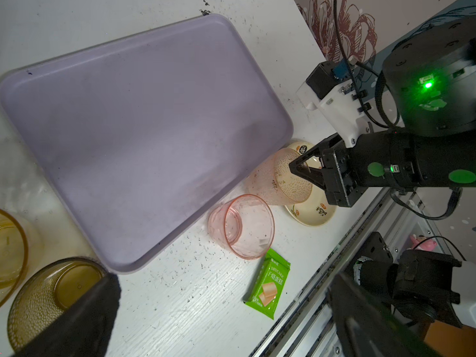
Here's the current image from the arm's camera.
Seen from the wrist camera, the lilac tray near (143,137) is offset from the fingertips by 4.5 inches to the left.
According to the wrist camera, the green snack packet sits relative to the claw's center line at 8.8 inches down.
Along where the gripper points, the separation between its tips and the lilac tray is 9.3 inches.
To center on the green snack packet, the arm must translate right.
Seen from the camera, the green snack packet lies at a depth of 13.0 inches.
